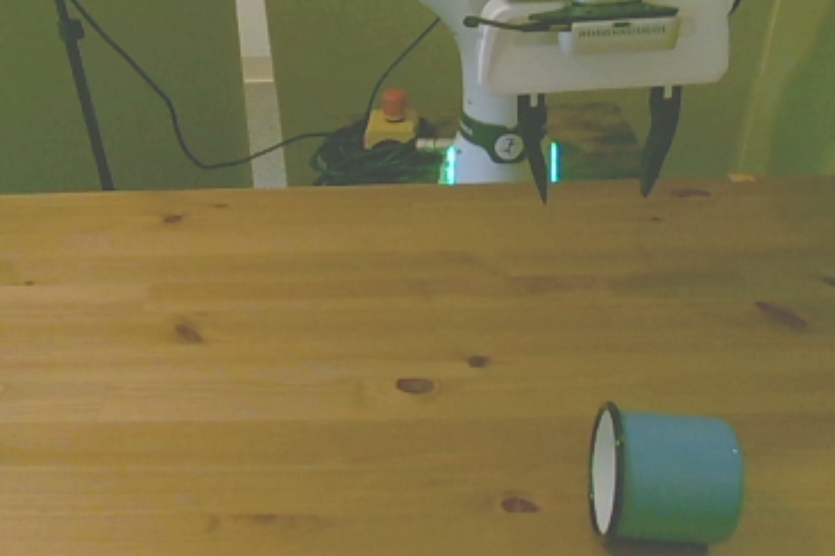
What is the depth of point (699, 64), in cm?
70.2
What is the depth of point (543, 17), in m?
0.685
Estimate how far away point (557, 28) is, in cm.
69.6
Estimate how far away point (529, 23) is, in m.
0.693
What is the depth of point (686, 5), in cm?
68.2
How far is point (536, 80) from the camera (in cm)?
71.2
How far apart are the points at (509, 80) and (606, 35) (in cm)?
8.2
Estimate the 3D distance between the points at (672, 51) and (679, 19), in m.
0.024
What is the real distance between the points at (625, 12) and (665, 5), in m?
0.035
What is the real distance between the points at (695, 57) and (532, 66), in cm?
12.7
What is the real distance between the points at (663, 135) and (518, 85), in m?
0.131
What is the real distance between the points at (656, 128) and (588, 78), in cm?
7.5
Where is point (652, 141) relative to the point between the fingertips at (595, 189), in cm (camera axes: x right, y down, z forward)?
3.9, -3.7, -3.2
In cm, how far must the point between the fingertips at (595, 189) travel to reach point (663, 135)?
7.3
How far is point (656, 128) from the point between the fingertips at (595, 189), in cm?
7.3
